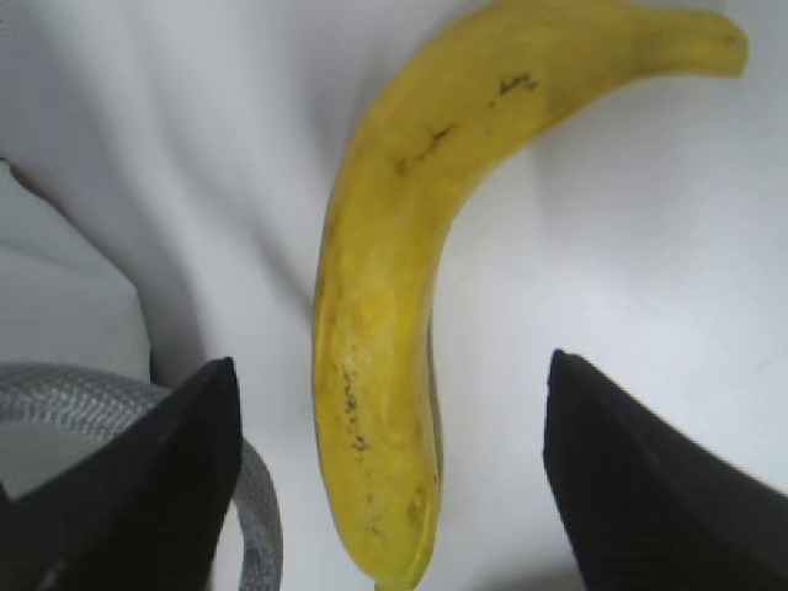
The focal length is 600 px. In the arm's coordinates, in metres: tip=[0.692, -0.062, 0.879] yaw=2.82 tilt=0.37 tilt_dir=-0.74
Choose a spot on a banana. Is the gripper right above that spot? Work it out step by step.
Banana: at (406, 309)
Spot straight below the gripper: (467, 290)
Error right in the picture: about -0.009 m
Error up in the picture: about 0.003 m
Picture right, in the arm's axes = (cos(yaw), sin(yaw)) = (cos(2.82), sin(2.82)) = (-0.949, 0.316)
Picture up, in the arm's axes = (-sin(yaw), cos(yaw)) = (-0.316, -0.949)
Move = error right * picture right + error up * picture up = -0.009 * (-0.949, 0.316) + 0.003 * (-0.316, -0.949) = (0.008, -0.006) m
Target = tip + move = (0.692, -0.062) + (0.008, -0.006) = (0.700, -0.068) m
Length of the move = sqrt(0.008^2 + (-0.006)^2) = 0.010 m
Lined up (within 0.02 m)? 0.010 < 0.02, so yes
